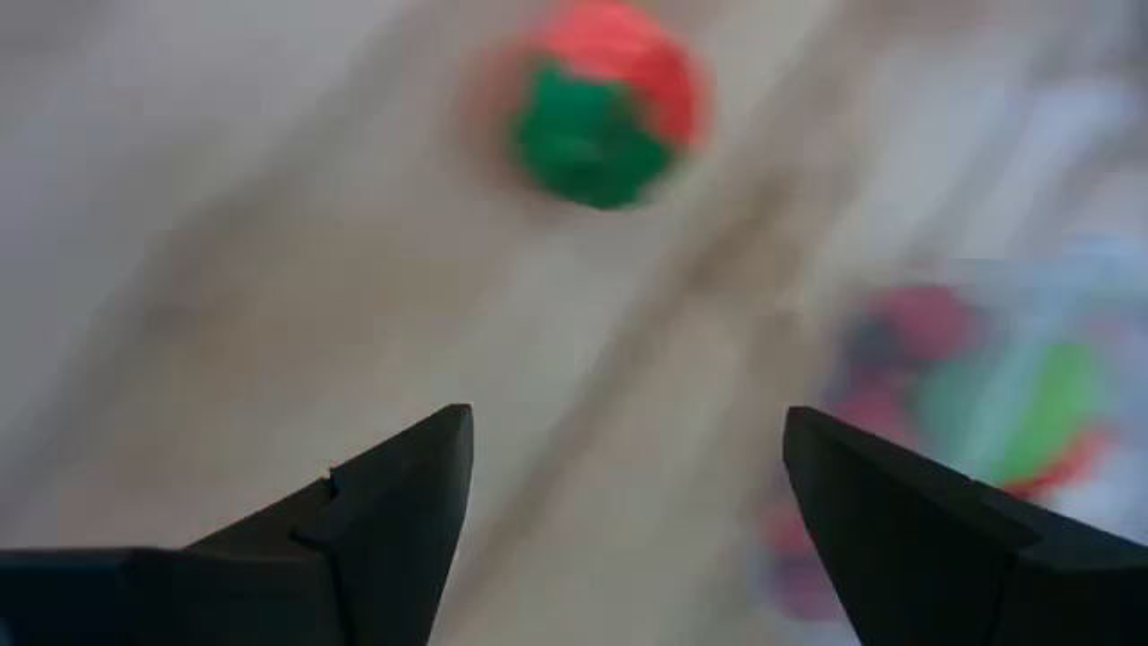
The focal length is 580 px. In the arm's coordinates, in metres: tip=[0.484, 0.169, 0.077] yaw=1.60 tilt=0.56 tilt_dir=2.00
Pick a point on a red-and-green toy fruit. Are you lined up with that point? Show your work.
Red-and-green toy fruit: at (607, 110)
Spot straight below the gripper: (511, 373)
Gap right in the image ≈ 0.005 m
Gap up in the image ≈ 0.061 m
Image right, in the arm's axes = (cos(yaw), sin(yaw)) = (cos(1.60), sin(1.60)) = (-0.029, 1.000)
Image up, in the arm's axes = (-sin(yaw), cos(yaw)) = (-1.000, -0.029)
Move = gap right × image right + gap up × image up = 0.005 × (-0.029, 1.000) + 0.061 × (-1.000, -0.029) = (-0.061, 0.003) m
Goal = tip + move = (0.484, 0.169) + (-0.061, 0.003) = (0.423, 0.172) m
Length of the move = √((-0.061)² + 0.003²) = 0.061 m
Lined up (within 0.02 m)? 0.061 ≥ 0.02, so no
